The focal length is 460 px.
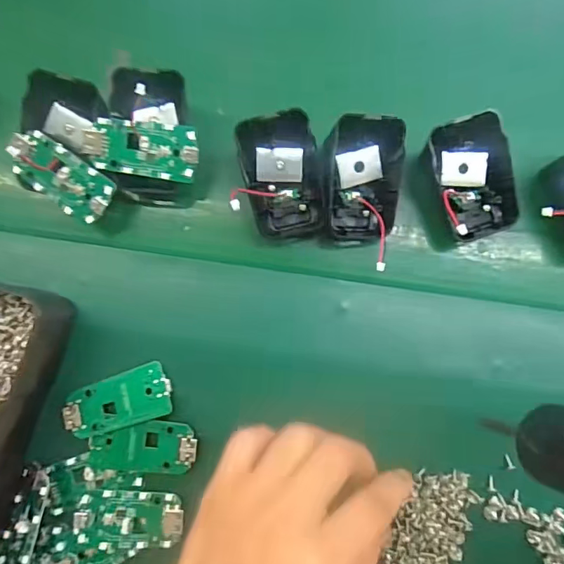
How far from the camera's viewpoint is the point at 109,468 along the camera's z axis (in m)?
0.280

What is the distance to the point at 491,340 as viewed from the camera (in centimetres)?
27.8

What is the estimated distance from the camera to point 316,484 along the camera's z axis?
0.701 feet

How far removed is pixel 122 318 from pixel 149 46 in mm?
1047

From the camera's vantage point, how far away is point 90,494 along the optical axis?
0.278 m

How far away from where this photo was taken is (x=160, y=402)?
278 millimetres

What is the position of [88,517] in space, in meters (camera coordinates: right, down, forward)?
(-0.114, 0.139, 0.274)

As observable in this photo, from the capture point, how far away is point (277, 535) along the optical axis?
0.196 m

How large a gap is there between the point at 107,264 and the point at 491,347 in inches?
9.69

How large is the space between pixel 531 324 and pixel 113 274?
263 mm

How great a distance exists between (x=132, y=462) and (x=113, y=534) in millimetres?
41

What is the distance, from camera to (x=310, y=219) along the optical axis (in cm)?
29.0

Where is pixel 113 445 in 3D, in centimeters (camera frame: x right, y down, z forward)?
(-10.1, 9.8, 27.9)

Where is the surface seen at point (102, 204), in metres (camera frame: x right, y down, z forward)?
(-0.107, -0.046, 0.277)

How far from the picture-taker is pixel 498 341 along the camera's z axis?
27.7 centimetres

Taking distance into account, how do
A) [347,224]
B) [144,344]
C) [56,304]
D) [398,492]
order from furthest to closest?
1. [144,344]
2. [347,224]
3. [56,304]
4. [398,492]

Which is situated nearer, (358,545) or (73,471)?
(358,545)

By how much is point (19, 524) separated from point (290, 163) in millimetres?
263

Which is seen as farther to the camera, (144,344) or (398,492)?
(144,344)

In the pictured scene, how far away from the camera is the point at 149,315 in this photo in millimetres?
323

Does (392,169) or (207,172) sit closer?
(392,169)

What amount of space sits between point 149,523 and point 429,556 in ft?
0.542

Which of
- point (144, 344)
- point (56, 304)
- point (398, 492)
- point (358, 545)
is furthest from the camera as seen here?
point (144, 344)
